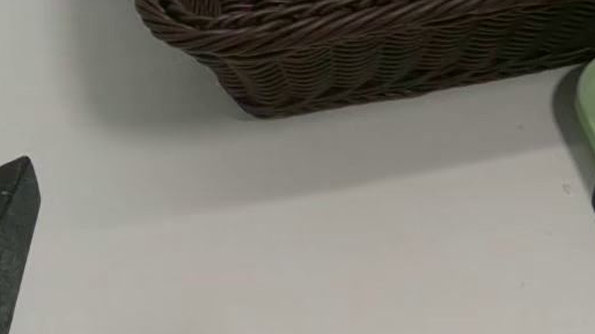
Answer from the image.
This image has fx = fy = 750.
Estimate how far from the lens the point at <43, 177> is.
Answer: about 38.2 centimetres
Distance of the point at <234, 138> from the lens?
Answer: about 39.1 centimetres
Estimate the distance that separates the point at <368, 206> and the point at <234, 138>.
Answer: about 8.0 centimetres
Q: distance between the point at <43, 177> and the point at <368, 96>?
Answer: about 17.4 centimetres
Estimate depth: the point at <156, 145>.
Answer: about 39.0 centimetres
